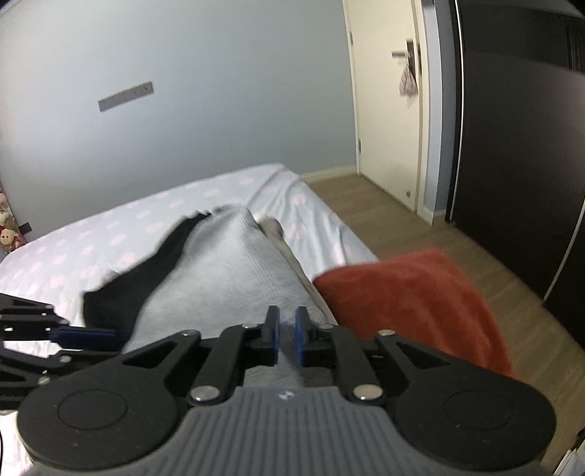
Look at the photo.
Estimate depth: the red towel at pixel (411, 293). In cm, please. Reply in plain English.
Approximately 31.1 centimeters.
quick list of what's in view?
A bed with a pale sheet, a pile of grey, black and rust-red cloth, a pale wall, a door, a wood-look floor and the black gripper.
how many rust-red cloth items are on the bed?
just one
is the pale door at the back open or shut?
It's standing open.
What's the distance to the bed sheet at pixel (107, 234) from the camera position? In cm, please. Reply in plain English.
That's 91.0 centimeters.
